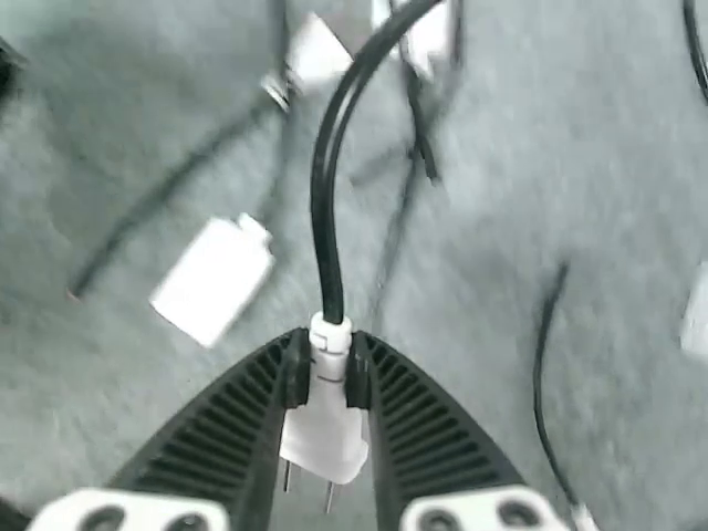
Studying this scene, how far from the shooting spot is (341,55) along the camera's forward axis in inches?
9.34

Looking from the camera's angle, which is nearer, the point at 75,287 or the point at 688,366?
the point at 75,287

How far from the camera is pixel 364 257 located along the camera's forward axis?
246 mm

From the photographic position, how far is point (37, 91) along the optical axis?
227 millimetres

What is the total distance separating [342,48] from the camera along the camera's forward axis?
0.237 m

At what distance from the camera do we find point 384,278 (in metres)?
0.248

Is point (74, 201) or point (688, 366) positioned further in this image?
point (688, 366)

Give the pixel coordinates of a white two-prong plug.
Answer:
[322,437]

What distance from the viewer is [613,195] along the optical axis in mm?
256

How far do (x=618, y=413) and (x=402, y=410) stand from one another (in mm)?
216

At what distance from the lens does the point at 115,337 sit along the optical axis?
0.783 ft

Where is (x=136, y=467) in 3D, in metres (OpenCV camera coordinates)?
(-0.034, 0.034, 0.082)

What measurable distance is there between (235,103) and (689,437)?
0.293 metres

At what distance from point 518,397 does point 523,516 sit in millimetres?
196

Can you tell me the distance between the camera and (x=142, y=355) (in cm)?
24.0

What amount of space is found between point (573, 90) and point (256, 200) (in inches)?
6.53

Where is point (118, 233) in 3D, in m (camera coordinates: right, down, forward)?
(-0.107, -0.012, 0.235)
